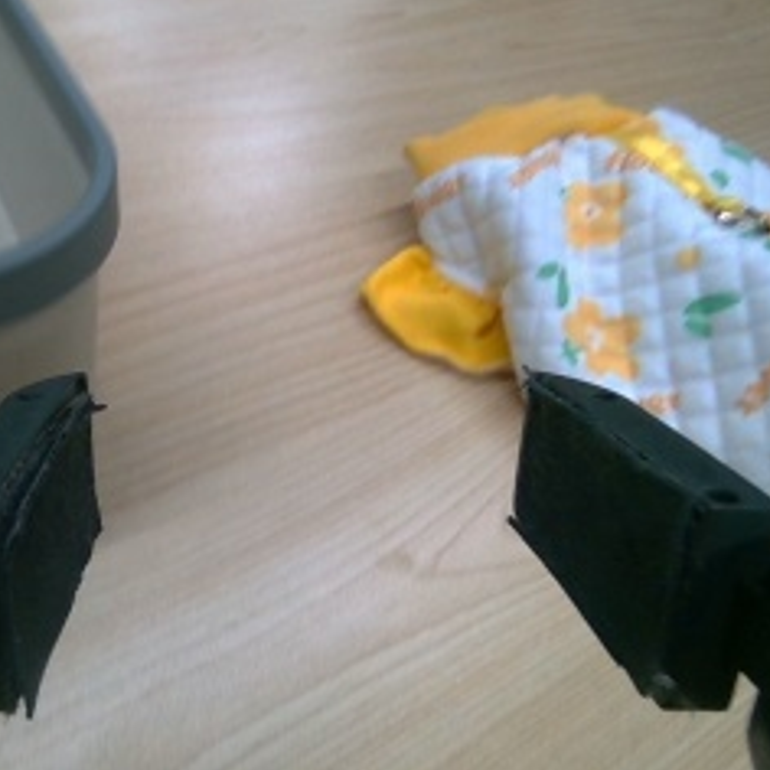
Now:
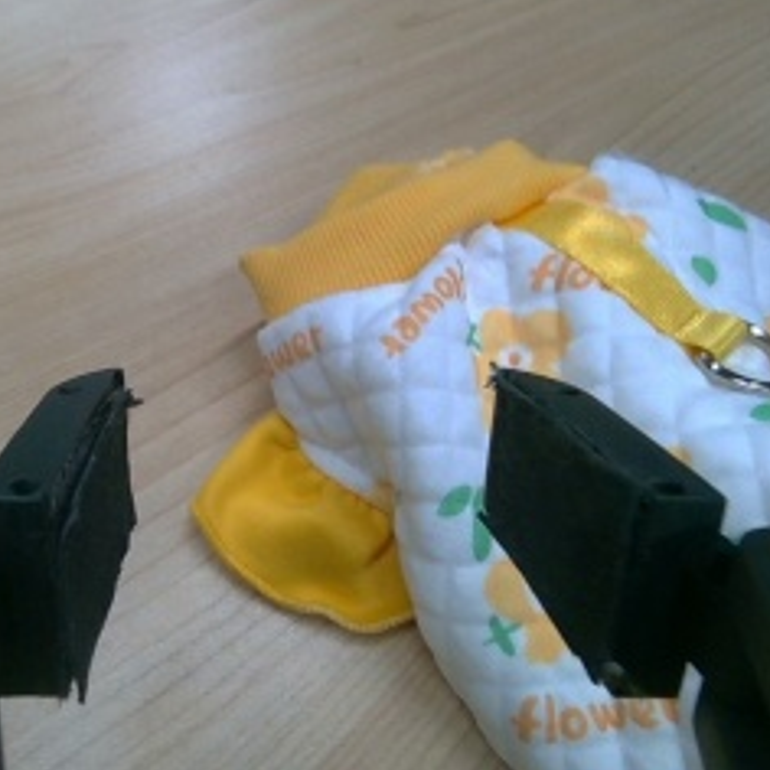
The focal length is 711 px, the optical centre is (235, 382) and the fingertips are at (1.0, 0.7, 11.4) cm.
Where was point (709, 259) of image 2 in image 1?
[724, 175]
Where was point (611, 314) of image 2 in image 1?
[656, 185]
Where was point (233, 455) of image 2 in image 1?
[389, 262]
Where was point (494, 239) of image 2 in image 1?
[581, 142]
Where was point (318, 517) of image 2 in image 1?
[447, 300]
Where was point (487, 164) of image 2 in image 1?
[579, 102]
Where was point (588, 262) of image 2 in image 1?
[643, 158]
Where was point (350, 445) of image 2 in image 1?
[472, 260]
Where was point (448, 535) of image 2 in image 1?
[541, 289]
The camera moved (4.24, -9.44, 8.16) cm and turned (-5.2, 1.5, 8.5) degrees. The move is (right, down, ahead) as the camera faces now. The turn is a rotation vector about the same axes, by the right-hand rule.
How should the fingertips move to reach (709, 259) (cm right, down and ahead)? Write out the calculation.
In image 1: (724, 175)
Lens distortion: small
With the camera's turn undone = (724, 175) rotated by (5.2, -1.5, -8.5) degrees = (673, 36)
Shift in y = 36 - 259 = -223 px
Pixels from centre = 36 - 382 = -346 px
Depth = (focal length * move down - pixels from centre * move ahead) / shift = (711 * (-9.44) - (-346) * 8.16) / (-223) = (-6711.84 - (-2823.36)) / (-223) = -3888.48 / (-223) = 17.4 cm
Right of the camera = (x - centre x) * depth / focal length = (709 - 235) * 17.4 / 711 = 11.6 cm
Down from the camera = (y - centre y) * depth / focal length = (259 - 382) * 17.4 / 711 = -3.0 cm
From the fingertips = (right, down, depth) - fingertips = (11.6, -3.0, 17.4) - (1.0, 0.7, 11.4) = (10.6, -3.7, 6.0) cm
Is that point where the fingertips would close? no
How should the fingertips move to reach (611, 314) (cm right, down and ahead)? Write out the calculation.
In image 1: (656, 185)
Lens distortion: small
With the camera's turn undone = (656, 185) rotated by (5.2, -1.5, -8.5) degrees = (606, 56)
Shift in y = 56 - 314 = -258 px
Pixels from centre = 56 - 382 = -326 px
Depth = (focal length * move down - pixels from centre * move ahead) / shift = (711 * (-9.44) - (-326) * 8.16) / (-258) = (-6711.84 - (-2660.16)) / (-258) = -4051.68 / (-258) = 15.7 cm
Right of the camera = (x - centre x) * depth / focal length = (611 - 235) * 15.7 / 711 = 8.3 cm
Down from the camera = (y - centre y) * depth / focal length = (314 - 382) * 15.7 / 711 = -1.5 cm
From the fingertips = (right, down, depth) - fingertips = (8.3, -1.5, 15.7) - (1.0, 0.7, 11.4) = (7.3, -2.2, 4.3) cm
Is that point where the fingertips would close? no
